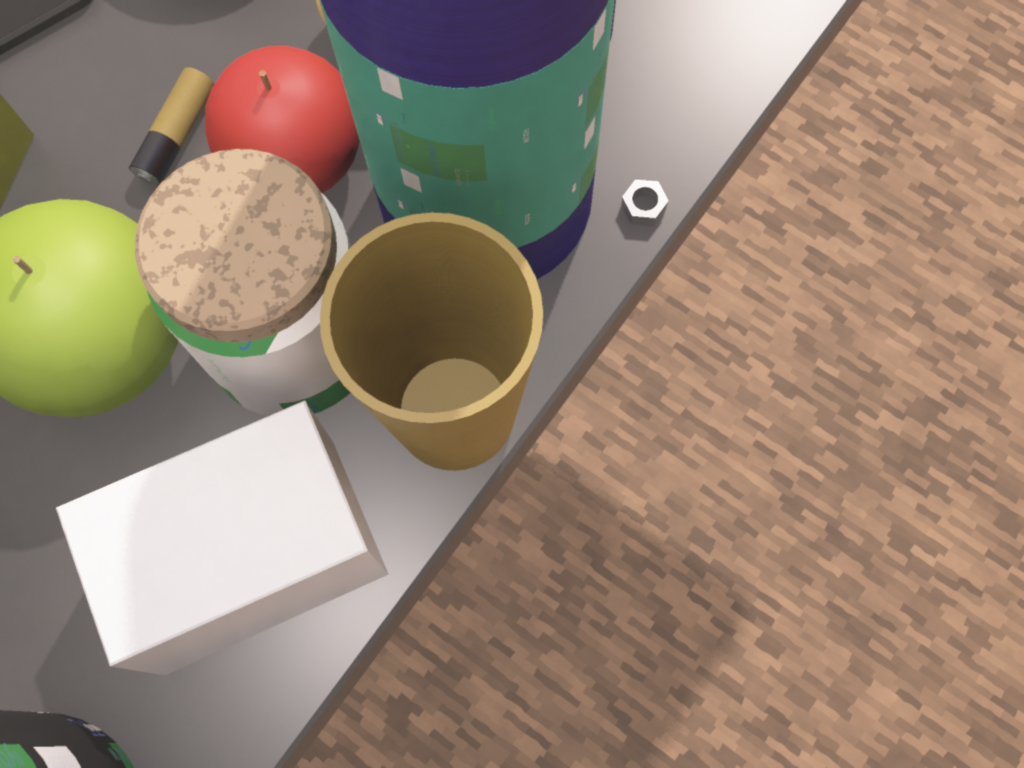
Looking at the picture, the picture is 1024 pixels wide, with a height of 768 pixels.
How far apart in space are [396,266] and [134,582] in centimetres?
13.4

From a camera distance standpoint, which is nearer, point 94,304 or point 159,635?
point 159,635

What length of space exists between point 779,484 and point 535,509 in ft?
0.859

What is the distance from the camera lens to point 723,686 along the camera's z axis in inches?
46.78

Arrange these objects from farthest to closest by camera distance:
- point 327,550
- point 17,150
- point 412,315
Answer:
point 17,150 → point 412,315 → point 327,550

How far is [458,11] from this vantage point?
11.39 inches

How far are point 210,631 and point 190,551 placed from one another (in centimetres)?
3.0

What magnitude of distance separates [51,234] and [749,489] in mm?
952

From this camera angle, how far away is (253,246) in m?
0.368

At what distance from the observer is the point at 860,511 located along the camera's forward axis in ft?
4.059

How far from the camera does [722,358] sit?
1.289 meters

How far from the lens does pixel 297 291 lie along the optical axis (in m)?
0.364

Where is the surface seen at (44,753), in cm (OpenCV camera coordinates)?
(-14.0, 11.1, 35.0)

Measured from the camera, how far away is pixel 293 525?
0.385 m

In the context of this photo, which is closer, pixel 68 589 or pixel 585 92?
pixel 585 92

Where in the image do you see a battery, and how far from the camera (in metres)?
(171,126), 0.481 metres

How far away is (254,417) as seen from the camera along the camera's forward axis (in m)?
0.458

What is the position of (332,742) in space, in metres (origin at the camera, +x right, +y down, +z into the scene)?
(-0.181, 0.362, 1.179)

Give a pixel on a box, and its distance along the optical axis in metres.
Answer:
(220, 543), 0.384 metres
